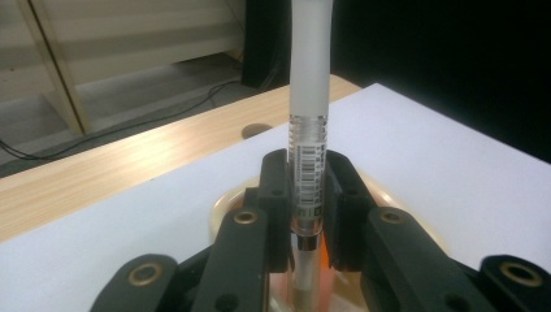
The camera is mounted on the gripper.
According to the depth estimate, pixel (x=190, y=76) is 1.9 m from the camera.
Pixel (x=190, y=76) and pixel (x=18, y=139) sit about 1.0 m from each other.
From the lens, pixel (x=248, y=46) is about 1.5 m away.
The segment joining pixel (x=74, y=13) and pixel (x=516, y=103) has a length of 1.4 m.
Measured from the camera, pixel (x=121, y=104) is 1.5 m away.
